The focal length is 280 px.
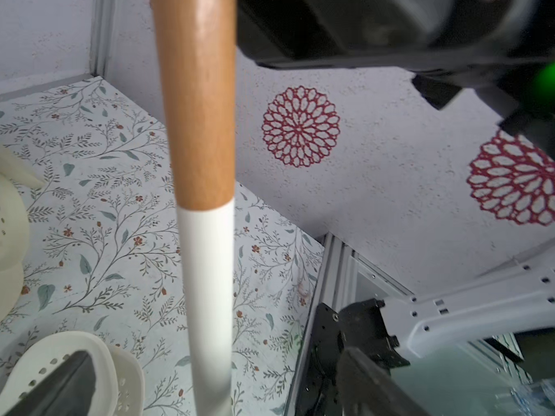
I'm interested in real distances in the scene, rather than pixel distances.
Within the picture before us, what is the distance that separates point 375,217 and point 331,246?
12.0 centimetres

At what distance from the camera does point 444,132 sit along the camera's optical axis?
57.4 cm

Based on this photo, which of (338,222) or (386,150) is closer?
(386,150)

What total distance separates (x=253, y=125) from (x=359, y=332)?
46.0cm

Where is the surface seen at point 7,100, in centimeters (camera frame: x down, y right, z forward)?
(-19.6, -51.9, 44.1)

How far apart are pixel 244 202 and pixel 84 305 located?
1.259 ft

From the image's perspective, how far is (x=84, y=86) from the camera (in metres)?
0.568

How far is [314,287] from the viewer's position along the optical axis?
0.604 m

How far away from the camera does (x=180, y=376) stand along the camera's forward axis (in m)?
0.344

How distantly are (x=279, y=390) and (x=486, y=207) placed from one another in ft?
1.704

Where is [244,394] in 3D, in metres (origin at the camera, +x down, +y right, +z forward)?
(0.245, -0.049, 0.384)

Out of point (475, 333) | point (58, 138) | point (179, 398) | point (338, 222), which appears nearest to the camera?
point (179, 398)

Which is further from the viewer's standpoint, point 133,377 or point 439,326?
point 439,326

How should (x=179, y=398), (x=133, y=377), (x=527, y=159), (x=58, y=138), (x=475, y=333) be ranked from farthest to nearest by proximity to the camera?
(x=527, y=159) → (x=58, y=138) → (x=475, y=333) → (x=179, y=398) → (x=133, y=377)

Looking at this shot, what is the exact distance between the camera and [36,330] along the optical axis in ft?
0.921

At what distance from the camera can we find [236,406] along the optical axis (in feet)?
1.206

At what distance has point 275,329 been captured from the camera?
0.483 metres

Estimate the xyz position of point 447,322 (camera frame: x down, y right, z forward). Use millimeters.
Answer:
(127, 193, 370)

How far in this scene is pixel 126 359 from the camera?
312 mm

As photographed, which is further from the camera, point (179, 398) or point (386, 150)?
point (386, 150)

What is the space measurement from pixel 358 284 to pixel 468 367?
0.284 m

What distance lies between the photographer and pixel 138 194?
47.5 cm

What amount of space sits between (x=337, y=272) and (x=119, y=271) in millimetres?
484
